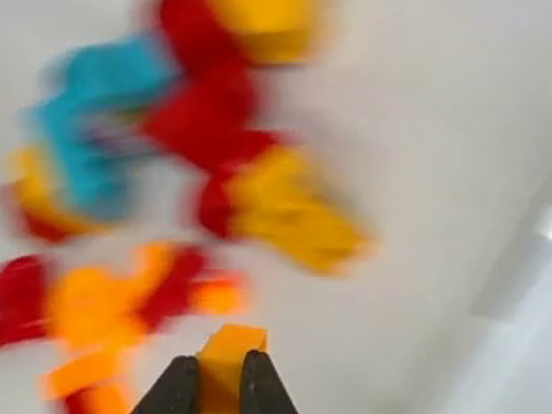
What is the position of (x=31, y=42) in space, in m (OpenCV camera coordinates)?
(-0.151, -0.101, 0.462)

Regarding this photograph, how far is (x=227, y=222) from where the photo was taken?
0.358m

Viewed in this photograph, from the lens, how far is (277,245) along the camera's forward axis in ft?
1.121

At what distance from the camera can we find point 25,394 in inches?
16.32

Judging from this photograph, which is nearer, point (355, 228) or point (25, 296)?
point (355, 228)

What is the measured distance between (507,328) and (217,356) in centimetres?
19.5

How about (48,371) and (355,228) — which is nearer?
(355,228)

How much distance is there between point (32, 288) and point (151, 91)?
0.137 metres

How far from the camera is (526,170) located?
311mm

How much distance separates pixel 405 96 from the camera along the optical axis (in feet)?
1.130

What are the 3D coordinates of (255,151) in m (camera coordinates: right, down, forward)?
(-0.010, -0.025, 0.351)

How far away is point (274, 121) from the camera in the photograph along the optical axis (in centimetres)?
37.4

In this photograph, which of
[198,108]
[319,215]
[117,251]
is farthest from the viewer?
[117,251]

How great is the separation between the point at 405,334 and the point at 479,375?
1.48 inches

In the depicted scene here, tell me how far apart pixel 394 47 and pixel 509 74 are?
0.180ft

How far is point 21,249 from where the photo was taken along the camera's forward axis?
43.5 centimetres

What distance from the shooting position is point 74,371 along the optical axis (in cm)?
39.8

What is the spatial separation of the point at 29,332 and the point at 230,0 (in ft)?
0.700

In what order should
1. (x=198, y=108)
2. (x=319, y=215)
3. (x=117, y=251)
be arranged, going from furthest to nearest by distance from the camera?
(x=117, y=251), (x=198, y=108), (x=319, y=215)

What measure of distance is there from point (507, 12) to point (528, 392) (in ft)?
0.529

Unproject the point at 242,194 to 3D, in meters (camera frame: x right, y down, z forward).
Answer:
(-0.016, -0.005, 0.342)

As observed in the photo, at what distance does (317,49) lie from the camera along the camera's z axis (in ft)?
1.214

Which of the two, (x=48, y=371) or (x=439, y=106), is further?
(x=48, y=371)
